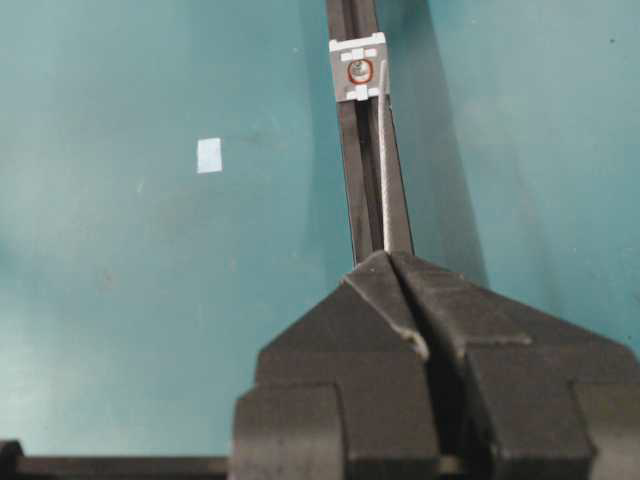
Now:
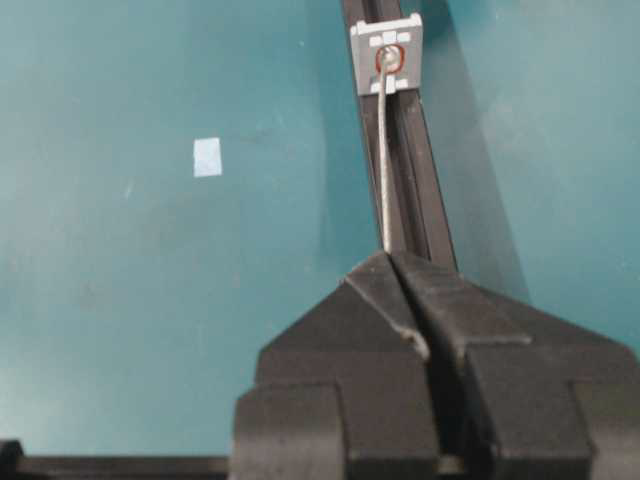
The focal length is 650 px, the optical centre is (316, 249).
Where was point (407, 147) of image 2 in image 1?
[377, 148]
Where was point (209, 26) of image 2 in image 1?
[210, 34]
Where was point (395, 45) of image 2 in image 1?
[364, 60]
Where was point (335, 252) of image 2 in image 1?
[319, 240]
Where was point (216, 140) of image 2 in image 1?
[217, 140]
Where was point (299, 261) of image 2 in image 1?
[287, 248]
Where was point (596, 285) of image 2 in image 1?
[548, 268]
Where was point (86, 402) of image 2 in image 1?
[104, 371]
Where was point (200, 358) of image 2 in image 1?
[201, 333]
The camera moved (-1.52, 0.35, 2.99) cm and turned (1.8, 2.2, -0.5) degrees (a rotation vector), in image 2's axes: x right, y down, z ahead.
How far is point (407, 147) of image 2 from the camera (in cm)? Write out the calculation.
In image 1: (377, 148)
Lens distortion: small
With the camera's turn undone = (377, 148) rotated by (-1.8, -2.2, 0.5) degrees = (352, 170)
Shift in x = 352 - 407 = -55 px
Pixels from centre = 352 - 316 = 36 px
Depth = (focal length * move right - pixels from centre * move ahead) / shift = (650 * (-1.52) - 36 * 2.99) / (-55) = (-988 - 107.64) / (-55) = -1095.64 / (-55) = 19.9 cm
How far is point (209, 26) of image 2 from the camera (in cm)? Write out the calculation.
In image 1: (210, 34)
Lens distortion: small
With the camera's turn undone = (210, 34) rotated by (-1.8, -2.2, 0.5) degrees = (187, 54)
Shift in y = 54 - 26 = 28 px
Pixels from centre = 54 - 249 = -195 px
Depth = (focal length * move down - pixels from centre * move ahead) / shift = (650 * 0.35 - (-195) * 2.99) / 28 = (227.5 - (-583.05)) / 28 = 810.55 / 28 = 28.9 cm
